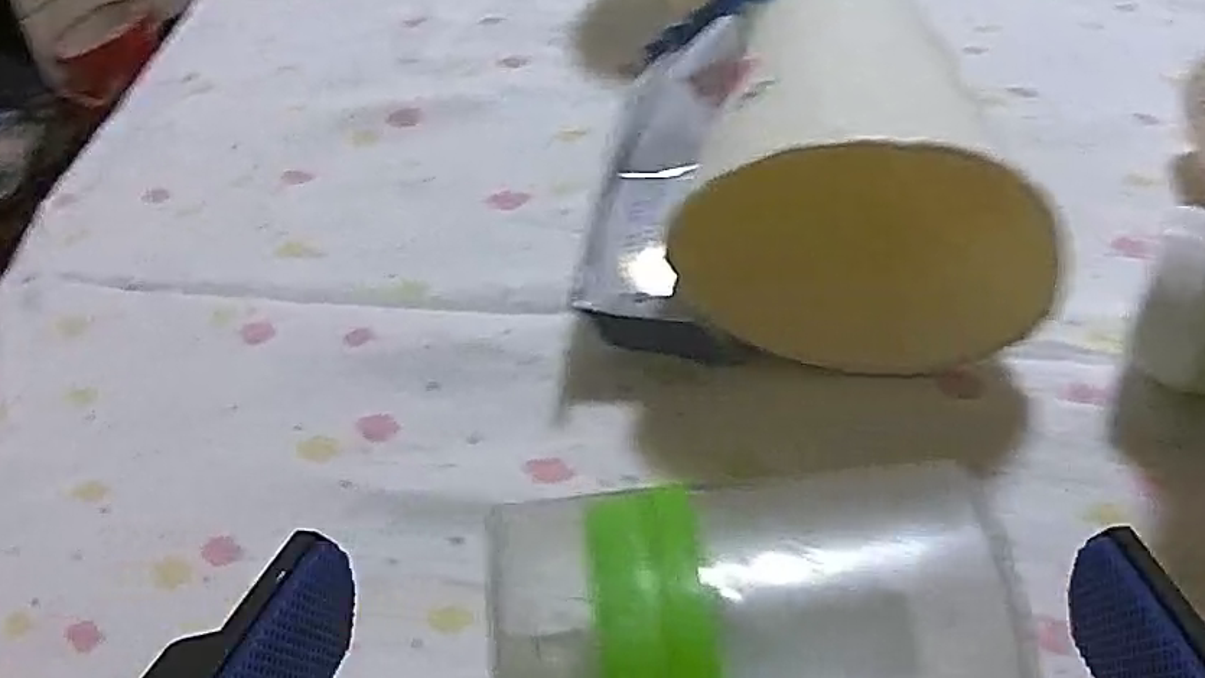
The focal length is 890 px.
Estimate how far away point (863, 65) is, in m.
0.175
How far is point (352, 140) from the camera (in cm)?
25.3
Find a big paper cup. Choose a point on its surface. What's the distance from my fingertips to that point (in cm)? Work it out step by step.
Where the fingertips would meet: at (700, 534), depth: about 13.1 cm
Big paper cup: at (856, 227), depth: about 16.5 cm
Forward = object depth - fingertip depth = 16.5 - 13.1 = 3.4 cm
Right of the fingertips: about 2.9 cm
Down from the fingertips: about -4.9 cm
Total distance = sqrt(forward^2 + right^2 + down^2) = sqrt(3.4^2 + 2.9^2 + (-4.9)^2) = 6.6 cm
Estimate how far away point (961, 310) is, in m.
0.178
